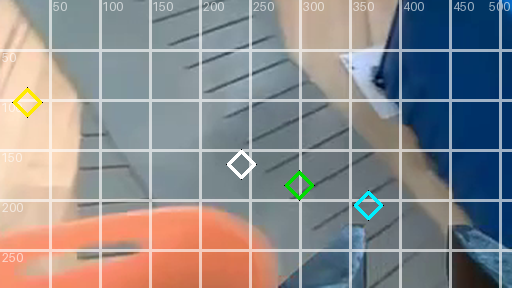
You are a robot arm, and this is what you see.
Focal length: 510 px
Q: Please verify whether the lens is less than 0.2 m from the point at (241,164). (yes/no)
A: no
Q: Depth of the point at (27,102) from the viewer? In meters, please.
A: The depth is 0.451 m.
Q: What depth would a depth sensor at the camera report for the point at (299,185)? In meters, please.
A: I'd say 0.432 m.
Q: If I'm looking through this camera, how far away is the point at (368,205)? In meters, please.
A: About 0.427 m.
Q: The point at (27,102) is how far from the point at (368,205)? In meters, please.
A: I get 0.288 m.
